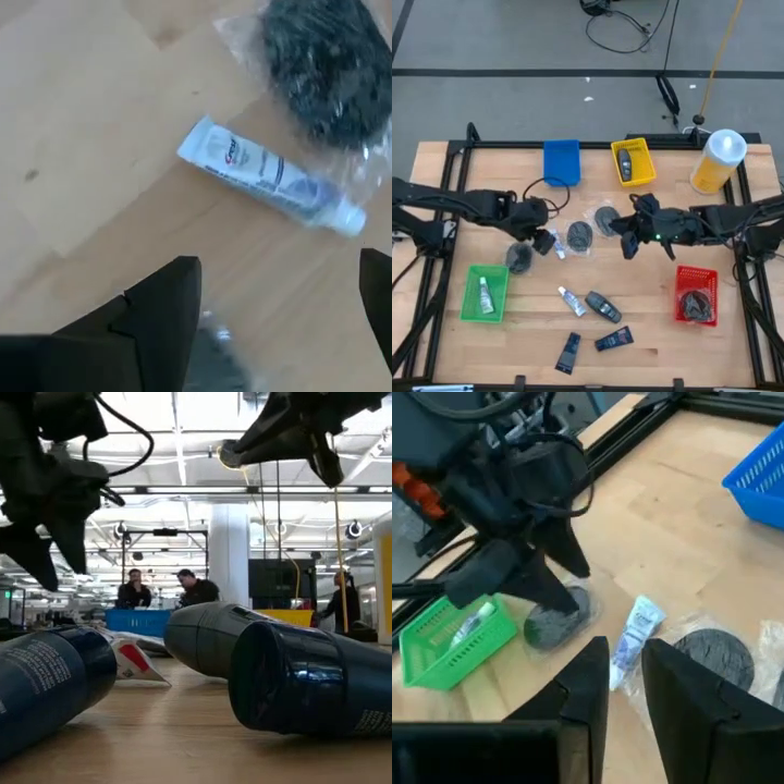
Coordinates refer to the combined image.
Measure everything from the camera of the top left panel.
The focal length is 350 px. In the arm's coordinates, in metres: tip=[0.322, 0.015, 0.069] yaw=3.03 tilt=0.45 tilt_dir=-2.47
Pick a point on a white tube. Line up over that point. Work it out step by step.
White tube: at (270, 179)
Going straight down, the gripper lands at: (218, 232)
Error right in the picture ≈ 0.018 m
Error up in the picture ≈ 0.027 m
Picture right, in the arm's axes = (cos(yaw), sin(yaw)) = (cos(3.03), sin(3.03)) = (-0.994, 0.111)
Picture up, in the arm's axes = (-sin(yaw), cos(yaw)) = (-0.111, -0.994)
Move = error right · picture right + error up · picture up = 0.018 · (-0.994, 0.111) + 0.027 · (-0.111, -0.994) = (-0.021, -0.025) m
New position = tip + move = (0.322, 0.015) + (-0.021, -0.025) = (0.301, -0.010) m
Distance to move = √((-0.021)² + (-0.025)²) = 0.033 m
Lined up before the move (within 0.02 m)? 0.033 ≥ 0.02, so no
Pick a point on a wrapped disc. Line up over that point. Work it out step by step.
Wrapped disc: at (334, 66)
Going straight down, the gripper lands at: (218, 232)
Error right in the picture ≈ 0.063 m
Error up in the picture ≈ 0.090 m
Picture right, in the arm's axes = (cos(yaw), sin(yaw)) = (cos(3.03), sin(3.03)) = (-0.994, 0.111)
Picture up, in the arm's axes = (-sin(yaw), cos(yaw)) = (-0.111, -0.994)
Move = error right · picture right + error up · picture up = 0.063 · (-0.994, 0.111) + 0.090 · (-0.111, -0.994) = (-0.073, -0.082) m
New position = tip + move = (0.322, 0.015) + (-0.073, -0.082) = (0.249, -0.067) m
Distance to move = √((-0.073)² + (-0.082)²) = 0.110 m
Lined up before the move (within 0.02 m)? 0.110 ≥ 0.02, so no
